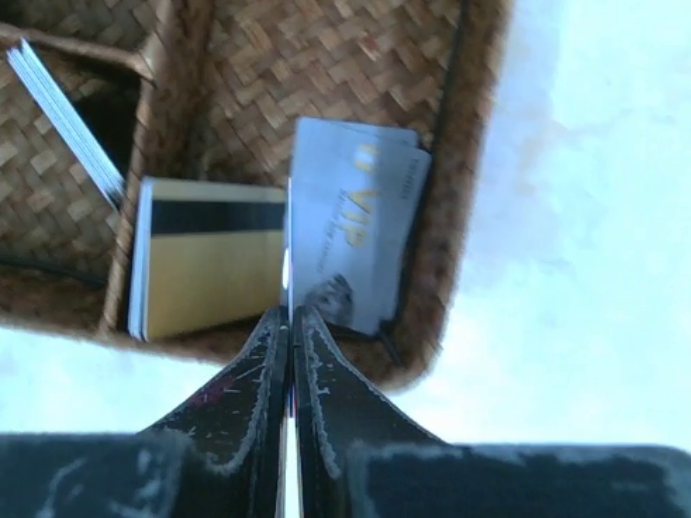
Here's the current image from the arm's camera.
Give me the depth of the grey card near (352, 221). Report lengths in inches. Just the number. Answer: 10.5
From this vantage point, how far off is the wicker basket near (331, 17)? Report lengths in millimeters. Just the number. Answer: 260
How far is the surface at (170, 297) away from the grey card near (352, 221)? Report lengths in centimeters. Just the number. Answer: 9.2
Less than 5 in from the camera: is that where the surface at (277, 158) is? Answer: No.
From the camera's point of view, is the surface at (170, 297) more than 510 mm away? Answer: No.
